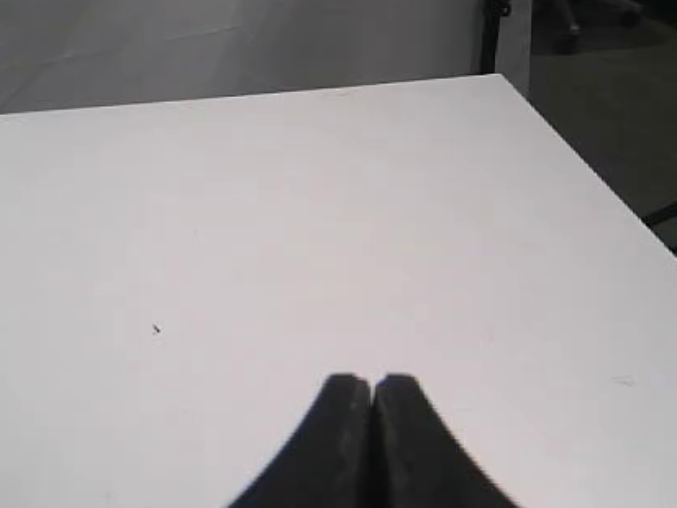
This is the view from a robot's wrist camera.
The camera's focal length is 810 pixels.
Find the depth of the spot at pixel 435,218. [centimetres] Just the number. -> 50.3
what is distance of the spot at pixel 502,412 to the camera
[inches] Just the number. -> 14.3
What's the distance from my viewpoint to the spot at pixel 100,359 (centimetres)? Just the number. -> 39.9
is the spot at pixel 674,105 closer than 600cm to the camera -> Yes.
